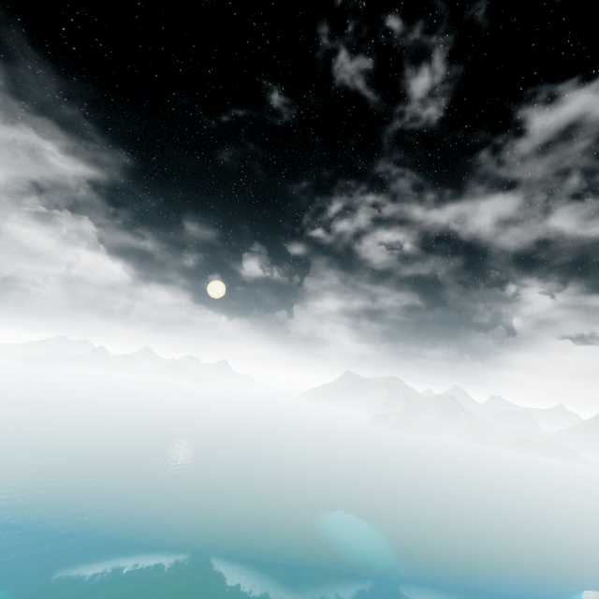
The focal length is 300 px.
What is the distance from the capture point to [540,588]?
72250mm

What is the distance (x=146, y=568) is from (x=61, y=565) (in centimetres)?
1691

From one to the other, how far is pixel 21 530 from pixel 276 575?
60.5 meters

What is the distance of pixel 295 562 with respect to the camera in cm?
7669

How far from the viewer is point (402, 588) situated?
66.3m

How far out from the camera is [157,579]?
206ft

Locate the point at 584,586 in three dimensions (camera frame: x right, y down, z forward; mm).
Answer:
(74162, 74650, 77938)

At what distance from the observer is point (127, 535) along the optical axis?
73.6 metres

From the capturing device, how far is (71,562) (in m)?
63.8

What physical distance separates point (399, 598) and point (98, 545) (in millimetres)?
69321

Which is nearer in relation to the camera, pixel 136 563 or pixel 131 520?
pixel 136 563

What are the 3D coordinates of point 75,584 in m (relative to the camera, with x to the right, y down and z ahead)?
(-43.43, 55.22, 58.03)

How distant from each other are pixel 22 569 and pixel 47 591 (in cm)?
1072

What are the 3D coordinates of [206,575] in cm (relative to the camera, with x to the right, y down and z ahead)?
(-2044, 6051, 6575)

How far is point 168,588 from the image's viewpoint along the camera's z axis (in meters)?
61.2

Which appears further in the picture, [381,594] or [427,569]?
[427,569]

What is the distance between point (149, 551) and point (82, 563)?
42.2ft

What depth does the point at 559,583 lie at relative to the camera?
79.6 metres

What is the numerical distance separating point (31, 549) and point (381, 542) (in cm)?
8167

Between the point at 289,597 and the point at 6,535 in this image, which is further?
the point at 6,535

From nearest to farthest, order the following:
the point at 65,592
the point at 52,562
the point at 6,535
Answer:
1. the point at 65,592
2. the point at 52,562
3. the point at 6,535

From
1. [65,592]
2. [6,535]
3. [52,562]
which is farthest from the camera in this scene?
[6,535]

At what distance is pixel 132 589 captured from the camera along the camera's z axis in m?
61.0
